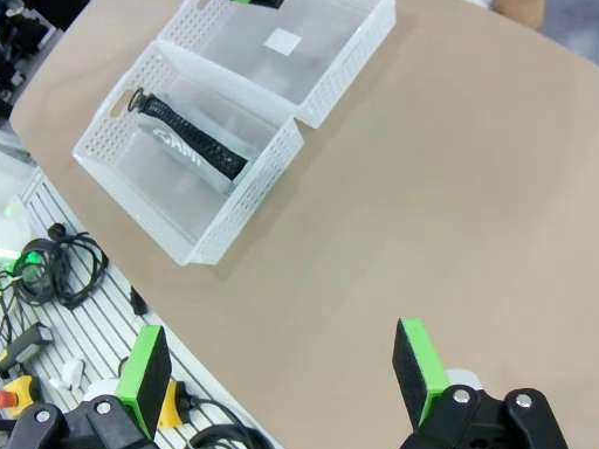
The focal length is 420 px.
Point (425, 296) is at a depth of 435 millimetres.
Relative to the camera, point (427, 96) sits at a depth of 489 millimetres.
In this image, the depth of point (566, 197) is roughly 406 millimetres.
